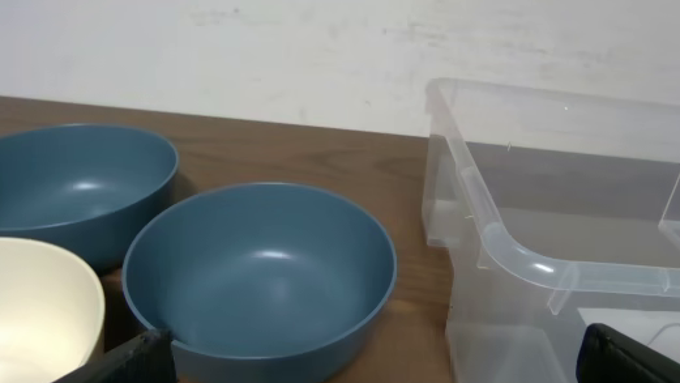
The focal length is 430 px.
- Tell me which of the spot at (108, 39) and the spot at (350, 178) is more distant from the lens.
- The spot at (108, 39).
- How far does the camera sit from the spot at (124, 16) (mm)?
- 556 mm.
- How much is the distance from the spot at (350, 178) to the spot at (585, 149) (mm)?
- 253 mm.
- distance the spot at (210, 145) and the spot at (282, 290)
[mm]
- 271 mm.
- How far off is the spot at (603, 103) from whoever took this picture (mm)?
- 393 mm.
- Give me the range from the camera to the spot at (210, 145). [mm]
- 538 mm.
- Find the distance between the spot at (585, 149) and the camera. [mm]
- 415 mm.
